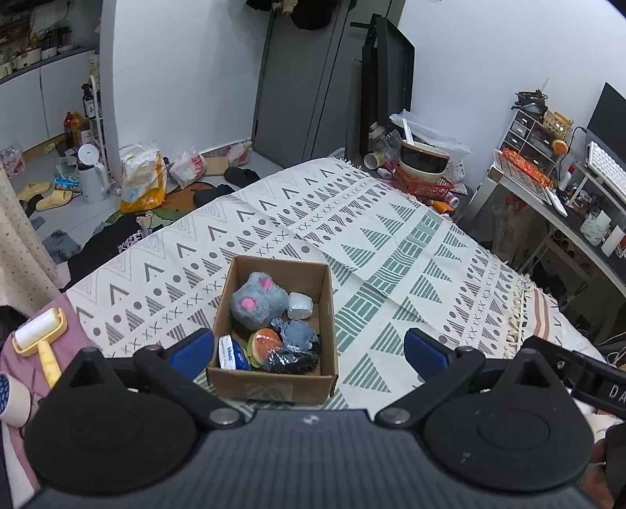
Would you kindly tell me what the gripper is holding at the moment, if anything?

The gripper does not appear to be holding anything.

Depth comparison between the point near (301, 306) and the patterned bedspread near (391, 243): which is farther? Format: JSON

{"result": "patterned bedspread"}

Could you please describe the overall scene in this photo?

This is a cluttered room with a bed in the middle, and an open box of assorted items sits on top of it. A desk with a monitor and keyboard is on the right, while bags, shoes and clothes are scattered on the floor to the left. Black gripper parts with blue pads fill the bottom of the view.

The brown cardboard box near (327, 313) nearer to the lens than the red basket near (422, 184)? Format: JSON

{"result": true}

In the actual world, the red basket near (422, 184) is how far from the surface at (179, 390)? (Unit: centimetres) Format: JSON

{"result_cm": 87.0}

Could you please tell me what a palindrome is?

A palindrome is a word or phrase that reads the same forwards and backwards, such as "level".

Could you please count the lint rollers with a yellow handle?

Just one.

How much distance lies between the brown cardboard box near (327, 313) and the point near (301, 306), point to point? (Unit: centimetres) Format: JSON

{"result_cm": 5.8}

